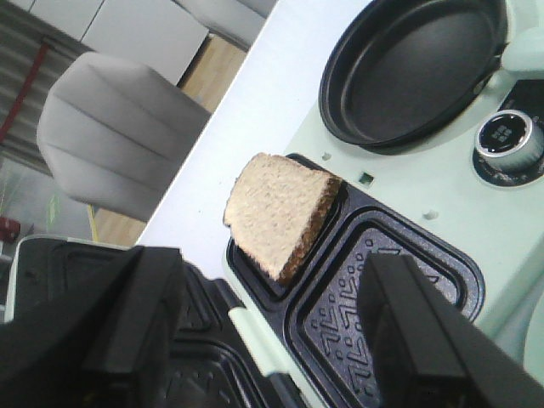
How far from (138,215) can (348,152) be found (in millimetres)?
1182

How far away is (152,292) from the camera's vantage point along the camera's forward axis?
93 mm

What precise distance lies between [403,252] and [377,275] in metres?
0.209

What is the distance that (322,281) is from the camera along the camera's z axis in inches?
13.03

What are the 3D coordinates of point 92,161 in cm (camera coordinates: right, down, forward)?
(-58.4, -7.8, 135.7)

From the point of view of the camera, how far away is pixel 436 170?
29.4 cm

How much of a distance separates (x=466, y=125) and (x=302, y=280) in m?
0.172

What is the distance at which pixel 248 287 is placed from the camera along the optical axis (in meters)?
0.389

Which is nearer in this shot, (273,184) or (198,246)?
(273,184)

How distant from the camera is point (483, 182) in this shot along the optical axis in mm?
264

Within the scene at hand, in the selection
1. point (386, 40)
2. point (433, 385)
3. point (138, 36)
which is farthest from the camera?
point (138, 36)

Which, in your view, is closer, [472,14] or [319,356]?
[319,356]

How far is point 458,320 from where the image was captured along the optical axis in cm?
8.5

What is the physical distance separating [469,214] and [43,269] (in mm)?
304

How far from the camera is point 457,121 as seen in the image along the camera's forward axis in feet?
0.972

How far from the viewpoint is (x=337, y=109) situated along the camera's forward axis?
38.8 cm

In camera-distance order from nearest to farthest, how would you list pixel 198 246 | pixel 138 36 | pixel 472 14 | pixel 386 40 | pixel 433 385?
pixel 433 385 → pixel 472 14 → pixel 386 40 → pixel 198 246 → pixel 138 36

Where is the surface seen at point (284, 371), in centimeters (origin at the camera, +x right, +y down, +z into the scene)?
(0.9, 13.8, 31.1)

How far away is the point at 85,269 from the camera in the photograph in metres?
0.338

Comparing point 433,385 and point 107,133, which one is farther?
point 107,133

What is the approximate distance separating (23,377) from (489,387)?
0.237 ft

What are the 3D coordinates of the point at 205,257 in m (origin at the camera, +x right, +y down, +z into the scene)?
(-0.093, 0.101, 0.578)

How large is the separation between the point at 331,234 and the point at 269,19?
51.8 centimetres
